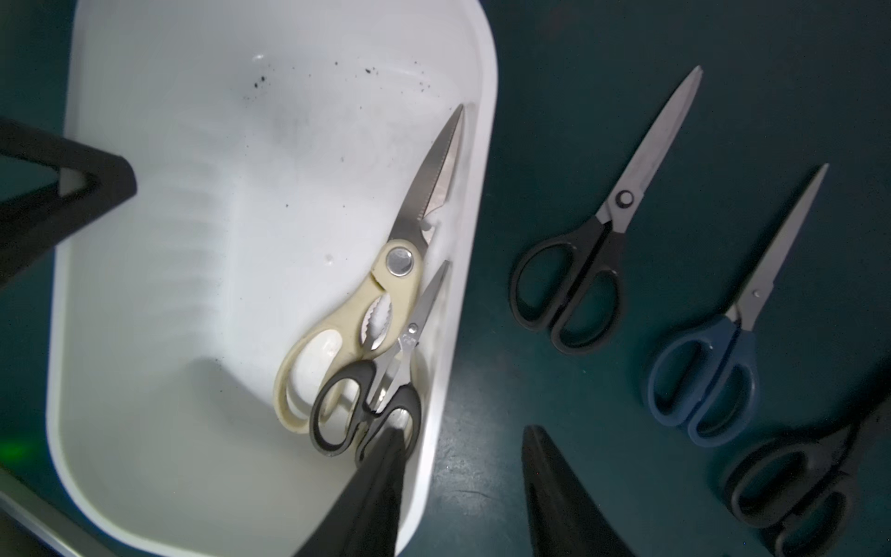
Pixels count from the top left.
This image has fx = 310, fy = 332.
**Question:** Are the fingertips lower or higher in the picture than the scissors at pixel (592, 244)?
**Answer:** lower

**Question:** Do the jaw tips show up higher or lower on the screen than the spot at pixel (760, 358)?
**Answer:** lower

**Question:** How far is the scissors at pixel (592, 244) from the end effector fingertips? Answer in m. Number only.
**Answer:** 0.138

